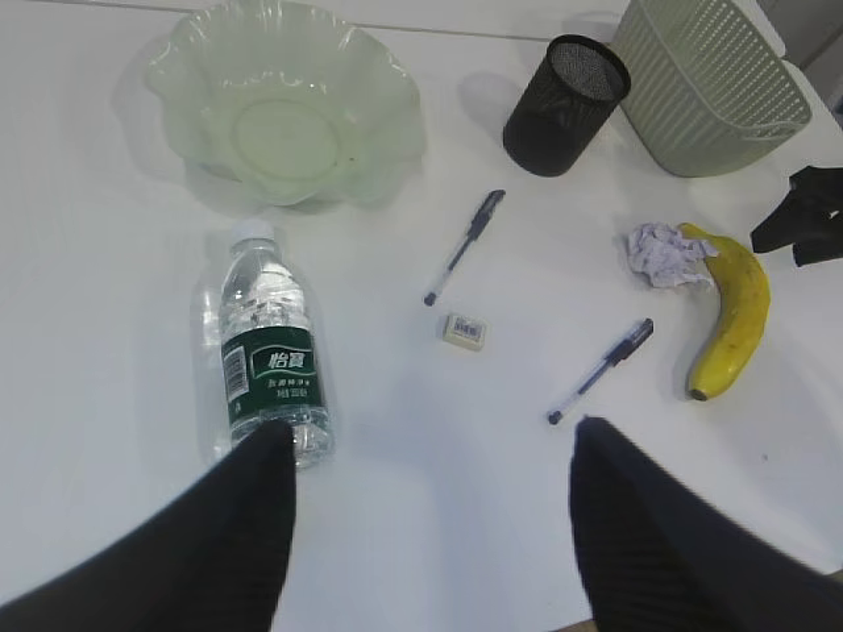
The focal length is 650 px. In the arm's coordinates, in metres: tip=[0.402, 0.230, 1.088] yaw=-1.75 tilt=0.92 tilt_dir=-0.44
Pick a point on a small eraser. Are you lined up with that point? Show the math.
Small eraser: at (464, 332)
Going straight down, the gripper lands at: (249, 596)
Offset right in the picture ≈ 0.137 m
Offset up in the picture ≈ 0.191 m
Picture right, in the arm's axes = (cos(yaw), sin(yaw)) = (cos(-1.75), sin(-1.75)) = (-0.178, -0.984)
Picture up, in the arm's axes = (-sin(yaw), cos(yaw)) = (0.984, -0.178)
Move = offset right * picture right + offset up * picture up = 0.137 * (-0.178, -0.984) + 0.191 * (0.984, -0.178) = (0.164, -0.169) m
Target = tip + move = (0.402, 0.230) + (0.164, -0.169) = (0.566, 0.061) m
Distance to move = sqrt(0.164^2 + (-0.169)^2) = 0.235 m
Lined up (within 0.02 m)? 0.235 >= 0.02, so no
